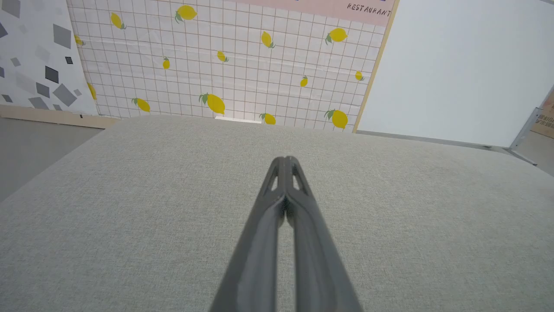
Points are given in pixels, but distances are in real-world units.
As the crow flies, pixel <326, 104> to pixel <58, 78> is 123.2cm.
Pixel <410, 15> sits 90.5cm from the camera.
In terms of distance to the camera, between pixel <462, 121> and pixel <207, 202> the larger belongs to pixel <462, 121>.
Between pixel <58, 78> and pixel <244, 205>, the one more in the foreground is pixel <244, 205>.
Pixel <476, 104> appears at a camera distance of 112.5cm.
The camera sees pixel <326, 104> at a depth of 97.8cm.
